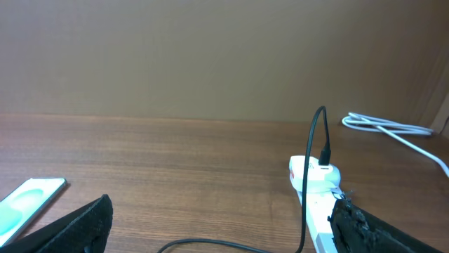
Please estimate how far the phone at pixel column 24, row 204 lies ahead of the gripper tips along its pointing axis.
Roughly 18.0cm.

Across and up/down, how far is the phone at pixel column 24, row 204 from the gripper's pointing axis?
Left: 29.3cm, down: 17.1cm.

